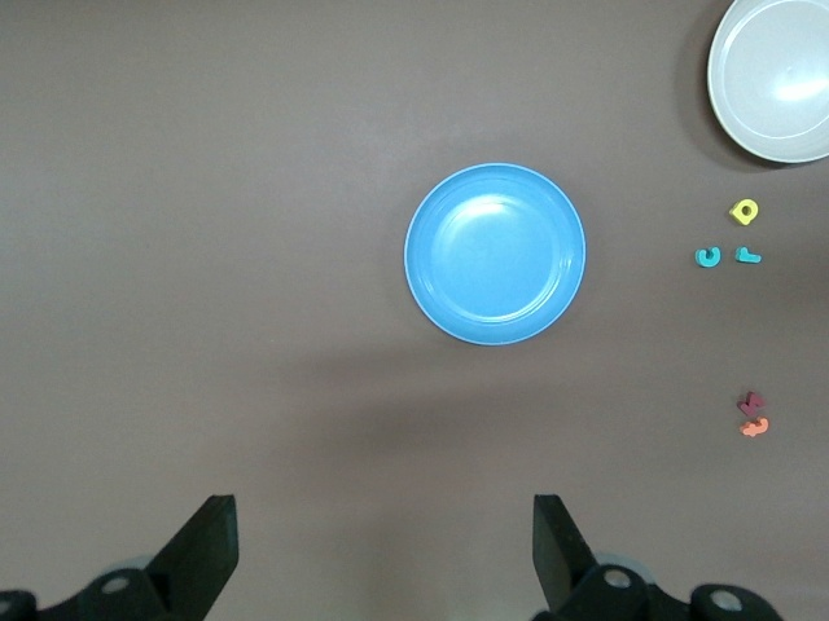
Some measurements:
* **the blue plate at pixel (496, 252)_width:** 20 centimeters
